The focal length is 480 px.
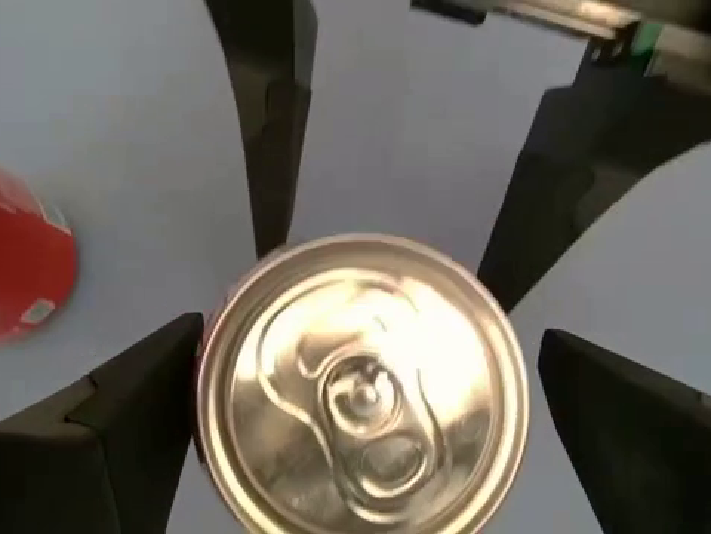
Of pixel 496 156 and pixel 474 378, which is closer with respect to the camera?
pixel 474 378

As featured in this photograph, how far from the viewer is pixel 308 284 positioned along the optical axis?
0.290 feet

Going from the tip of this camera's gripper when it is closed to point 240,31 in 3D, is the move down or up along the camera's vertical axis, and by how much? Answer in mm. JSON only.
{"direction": "up", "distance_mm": 76}

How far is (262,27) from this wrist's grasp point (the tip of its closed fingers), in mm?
83

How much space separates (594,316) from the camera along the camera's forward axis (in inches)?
8.40

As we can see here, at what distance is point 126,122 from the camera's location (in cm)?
22.1

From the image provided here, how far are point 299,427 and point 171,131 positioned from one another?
0.180 metres

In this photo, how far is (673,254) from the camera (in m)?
0.223

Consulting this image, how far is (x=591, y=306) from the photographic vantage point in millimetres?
214

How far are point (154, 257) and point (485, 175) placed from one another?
15.3 cm

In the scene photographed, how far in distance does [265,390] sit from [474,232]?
0.154 meters

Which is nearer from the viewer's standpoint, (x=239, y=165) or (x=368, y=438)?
(x=368, y=438)

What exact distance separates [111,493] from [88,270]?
165 millimetres

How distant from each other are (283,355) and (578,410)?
58 millimetres

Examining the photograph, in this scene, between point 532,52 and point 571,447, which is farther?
point 532,52

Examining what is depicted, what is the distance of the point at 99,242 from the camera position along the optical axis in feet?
0.671

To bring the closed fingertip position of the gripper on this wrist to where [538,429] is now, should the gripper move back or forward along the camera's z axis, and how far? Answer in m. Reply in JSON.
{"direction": "forward", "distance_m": 0.098}

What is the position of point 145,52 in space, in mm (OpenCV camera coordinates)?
(-102, -104, 230)

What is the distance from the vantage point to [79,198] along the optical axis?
20.9cm

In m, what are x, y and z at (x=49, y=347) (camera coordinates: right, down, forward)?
(-0.126, 0.033, 0.193)

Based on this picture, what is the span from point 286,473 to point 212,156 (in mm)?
168

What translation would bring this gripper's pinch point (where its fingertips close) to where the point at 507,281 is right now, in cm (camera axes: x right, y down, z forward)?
(3.9, -1.5, 4.0)

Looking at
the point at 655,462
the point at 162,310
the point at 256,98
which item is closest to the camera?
the point at 655,462

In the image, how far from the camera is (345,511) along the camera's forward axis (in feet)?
0.270

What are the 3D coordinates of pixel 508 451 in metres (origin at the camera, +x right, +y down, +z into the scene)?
(0.027, 0.033, 0.086)

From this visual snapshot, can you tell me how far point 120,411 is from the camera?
6.1 cm

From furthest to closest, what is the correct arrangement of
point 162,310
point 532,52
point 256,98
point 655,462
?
1. point 532,52
2. point 162,310
3. point 256,98
4. point 655,462
